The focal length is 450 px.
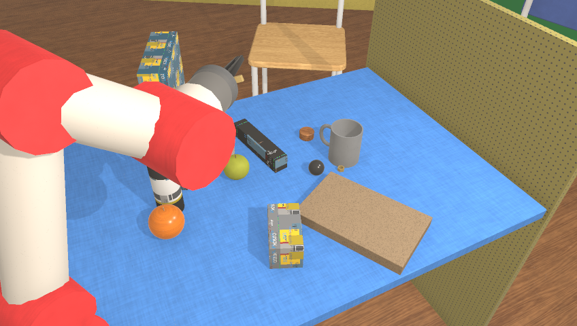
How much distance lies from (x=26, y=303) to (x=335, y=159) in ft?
2.44

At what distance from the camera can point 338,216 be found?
0.99 metres

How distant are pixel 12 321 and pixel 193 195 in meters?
0.51

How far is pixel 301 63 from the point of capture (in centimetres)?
198.9

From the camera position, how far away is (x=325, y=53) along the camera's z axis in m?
2.06

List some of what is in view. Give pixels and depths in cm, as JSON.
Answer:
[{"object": "mug", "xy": [342, 145], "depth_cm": 110.4}, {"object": "ball", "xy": [316, 167], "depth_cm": 109.9}, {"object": "box", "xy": [260, 145], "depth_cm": 114.5}]

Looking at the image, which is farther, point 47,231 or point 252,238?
point 252,238

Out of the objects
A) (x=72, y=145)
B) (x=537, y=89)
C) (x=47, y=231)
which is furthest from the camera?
(x=72, y=145)

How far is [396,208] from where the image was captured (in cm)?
100.8

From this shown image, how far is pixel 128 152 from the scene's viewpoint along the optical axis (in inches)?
21.64

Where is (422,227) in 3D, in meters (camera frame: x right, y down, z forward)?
(0.286, 0.138, 0.969)

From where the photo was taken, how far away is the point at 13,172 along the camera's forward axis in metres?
0.51

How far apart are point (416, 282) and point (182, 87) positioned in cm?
132.6

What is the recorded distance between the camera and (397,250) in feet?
3.02

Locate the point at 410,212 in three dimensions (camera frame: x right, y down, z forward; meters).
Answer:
(0.270, 0.110, 1.000)

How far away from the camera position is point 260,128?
1270 mm

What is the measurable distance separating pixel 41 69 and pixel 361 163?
0.84 m

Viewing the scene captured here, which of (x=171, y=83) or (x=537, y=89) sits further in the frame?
(x=537, y=89)
